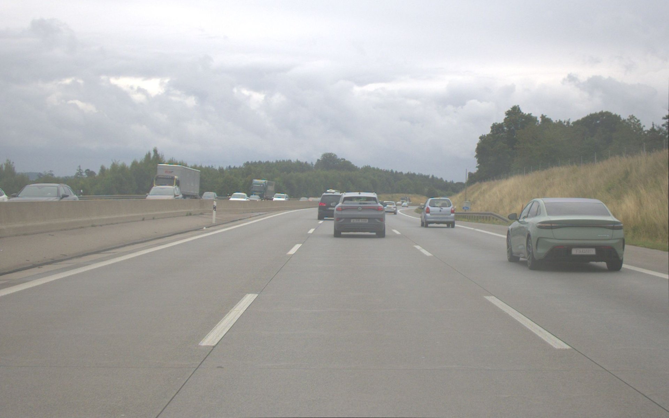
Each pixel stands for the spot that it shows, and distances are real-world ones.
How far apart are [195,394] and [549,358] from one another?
369cm

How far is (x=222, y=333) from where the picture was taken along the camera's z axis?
1273 cm

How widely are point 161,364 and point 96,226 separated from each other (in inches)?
1125

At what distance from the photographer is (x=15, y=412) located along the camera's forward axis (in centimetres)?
822

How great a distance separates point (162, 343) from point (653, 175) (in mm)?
55164

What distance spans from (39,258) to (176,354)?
14735 mm

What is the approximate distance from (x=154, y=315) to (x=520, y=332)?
4481mm

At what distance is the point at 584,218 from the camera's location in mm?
22211

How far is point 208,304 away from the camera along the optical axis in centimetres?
1596

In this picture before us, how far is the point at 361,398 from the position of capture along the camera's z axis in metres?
8.93

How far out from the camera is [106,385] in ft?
30.7

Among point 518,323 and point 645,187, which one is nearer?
point 518,323

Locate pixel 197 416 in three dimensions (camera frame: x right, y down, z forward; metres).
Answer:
(-0.92, 1.43, 8.13)

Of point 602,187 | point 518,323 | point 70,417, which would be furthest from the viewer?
point 602,187

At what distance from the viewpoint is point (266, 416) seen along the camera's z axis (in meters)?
8.12

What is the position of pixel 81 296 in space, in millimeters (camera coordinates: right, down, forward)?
(-3600, 1307, 17157)

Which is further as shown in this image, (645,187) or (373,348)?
(645,187)

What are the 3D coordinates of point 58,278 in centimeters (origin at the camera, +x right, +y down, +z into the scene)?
(-469, 125, 2044)

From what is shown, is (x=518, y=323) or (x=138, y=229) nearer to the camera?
(x=518, y=323)

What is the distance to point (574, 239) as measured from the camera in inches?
870

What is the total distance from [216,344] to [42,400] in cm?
344

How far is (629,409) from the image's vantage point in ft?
28.0

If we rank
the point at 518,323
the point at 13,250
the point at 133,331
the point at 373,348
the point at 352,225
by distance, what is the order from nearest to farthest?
the point at 373,348
the point at 133,331
the point at 518,323
the point at 13,250
the point at 352,225
